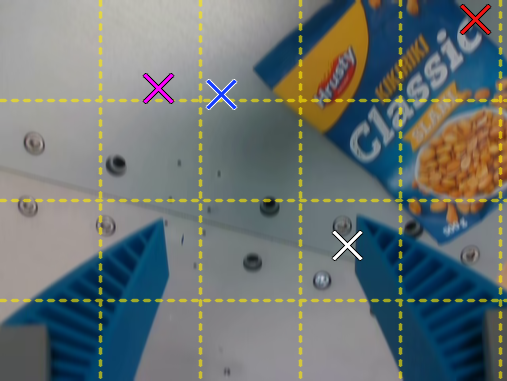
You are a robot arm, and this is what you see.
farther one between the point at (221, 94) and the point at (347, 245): the point at (347, 245)
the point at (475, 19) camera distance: 0.375m
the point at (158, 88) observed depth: 0.394m
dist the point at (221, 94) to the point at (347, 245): 0.186m
